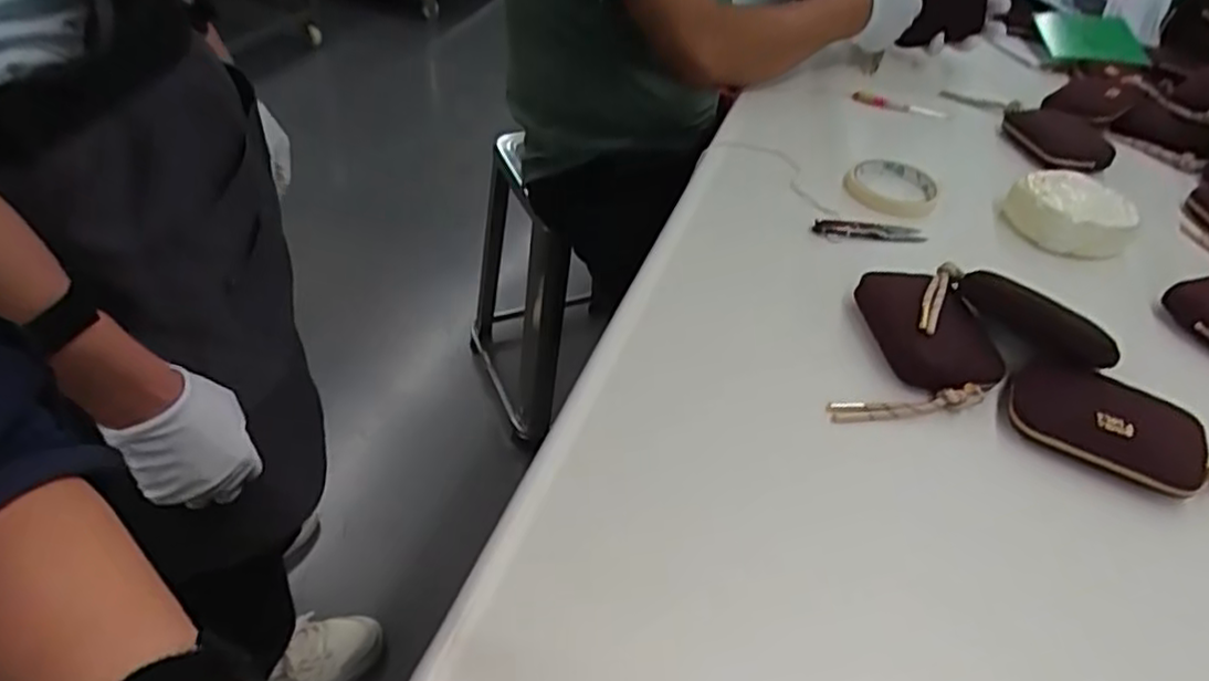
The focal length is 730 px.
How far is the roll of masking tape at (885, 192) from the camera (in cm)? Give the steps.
Opposite edges: (843, 177), (937, 200)
Physical size ≈ 9.7 cm
Size in the image = sqrt((937 - 843)^2 + (200 - 177)^2) = 97 px
Distance from the camera = focal length * physical size / size in the image = 730 * 9.7 / 97 = 73.0 cm
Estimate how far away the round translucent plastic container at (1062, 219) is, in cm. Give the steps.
Opposite edges: (1012, 185), (1129, 243)
Physical size ≈ 12.4 cm
Size in the image = sqrt((1129 - 1012)^2 + (243 - 185)^2) = 131 px
Distance from the camera = focal length * physical size / size in the image = 730 * 12.4 / 131 = 69.1 cm
